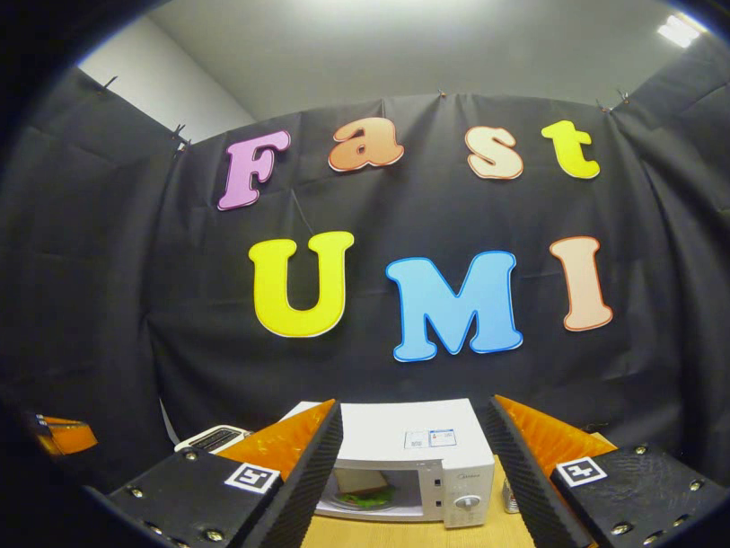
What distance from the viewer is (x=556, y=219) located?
717 mm

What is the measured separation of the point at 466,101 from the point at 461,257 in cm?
68.0

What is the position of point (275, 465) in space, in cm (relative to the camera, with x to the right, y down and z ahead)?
(-3.8, 8.0, 8.1)

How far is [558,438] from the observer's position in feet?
0.26

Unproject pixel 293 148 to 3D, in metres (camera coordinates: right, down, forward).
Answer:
(-0.259, -0.479, 0.872)

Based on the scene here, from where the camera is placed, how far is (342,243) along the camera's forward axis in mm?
782

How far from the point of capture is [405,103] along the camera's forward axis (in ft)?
2.80

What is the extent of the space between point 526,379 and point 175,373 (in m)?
1.04

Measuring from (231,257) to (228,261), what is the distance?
17 millimetres

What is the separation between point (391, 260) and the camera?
0.78 meters

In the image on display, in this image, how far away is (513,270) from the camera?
0.73 metres

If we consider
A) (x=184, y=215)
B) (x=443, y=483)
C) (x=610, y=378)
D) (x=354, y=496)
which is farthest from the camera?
(x=184, y=215)

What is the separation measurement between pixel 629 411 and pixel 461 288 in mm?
757

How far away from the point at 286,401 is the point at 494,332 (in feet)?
2.08

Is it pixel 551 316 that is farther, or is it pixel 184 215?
pixel 184 215

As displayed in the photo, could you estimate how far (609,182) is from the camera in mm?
664

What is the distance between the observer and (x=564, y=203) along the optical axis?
714mm

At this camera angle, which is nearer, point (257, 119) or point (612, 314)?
point (612, 314)

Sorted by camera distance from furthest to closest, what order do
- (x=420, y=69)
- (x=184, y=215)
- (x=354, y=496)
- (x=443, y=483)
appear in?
(x=420, y=69) → (x=184, y=215) → (x=354, y=496) → (x=443, y=483)

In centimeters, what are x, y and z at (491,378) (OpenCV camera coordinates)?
(34.3, 33.2, 69.1)

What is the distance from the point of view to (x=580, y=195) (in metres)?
0.70

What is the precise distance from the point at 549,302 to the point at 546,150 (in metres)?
0.59

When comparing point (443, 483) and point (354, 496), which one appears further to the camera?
point (354, 496)
